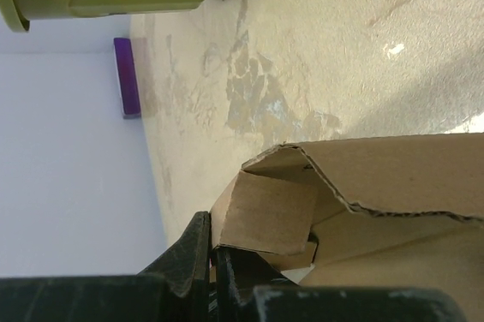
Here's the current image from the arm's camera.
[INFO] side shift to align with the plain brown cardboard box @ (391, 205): Right: 1.6 in.
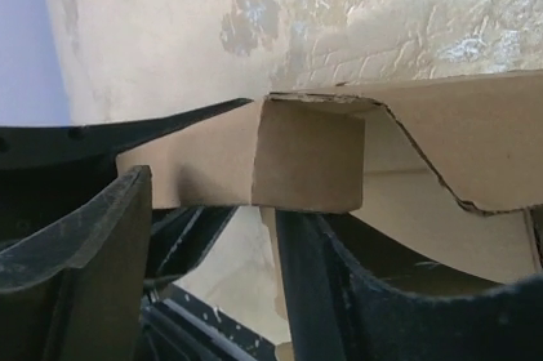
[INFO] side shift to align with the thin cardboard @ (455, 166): Right: 1.6 in.
